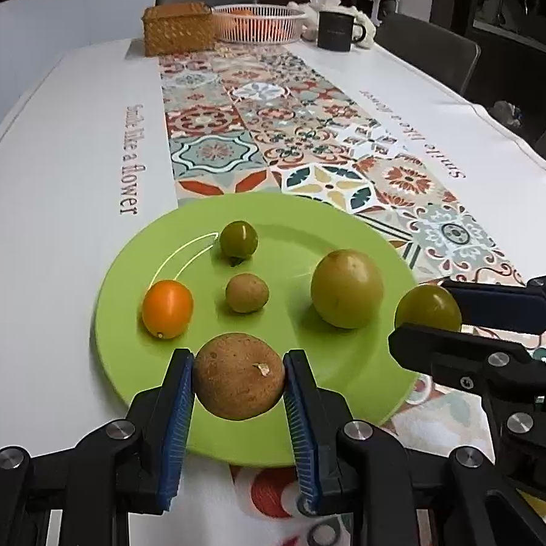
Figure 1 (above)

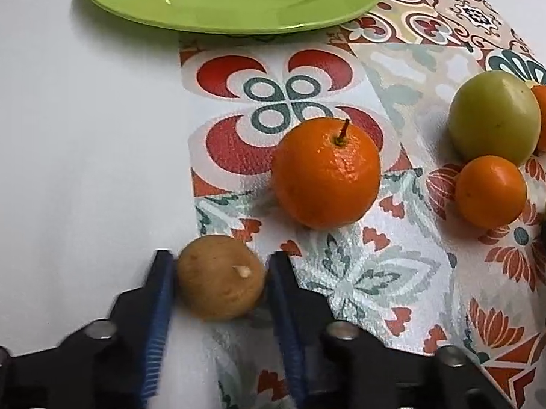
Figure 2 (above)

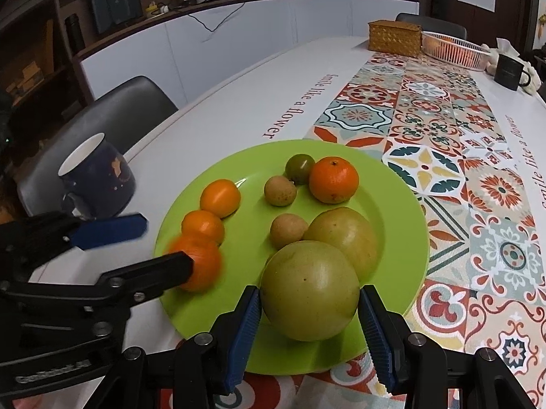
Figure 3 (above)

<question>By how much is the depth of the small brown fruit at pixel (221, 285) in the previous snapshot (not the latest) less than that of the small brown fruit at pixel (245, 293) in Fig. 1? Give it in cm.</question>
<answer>13.5 cm</answer>
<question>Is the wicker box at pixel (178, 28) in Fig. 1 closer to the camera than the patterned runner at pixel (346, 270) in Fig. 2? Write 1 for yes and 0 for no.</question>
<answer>0</answer>
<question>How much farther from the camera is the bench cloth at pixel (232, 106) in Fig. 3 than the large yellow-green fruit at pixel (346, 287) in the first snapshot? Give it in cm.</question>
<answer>17.5 cm</answer>
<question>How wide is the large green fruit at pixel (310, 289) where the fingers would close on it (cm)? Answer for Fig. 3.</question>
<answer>4.4 cm</answer>
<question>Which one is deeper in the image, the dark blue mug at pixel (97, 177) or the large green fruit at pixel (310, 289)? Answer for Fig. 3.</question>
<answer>The dark blue mug</answer>
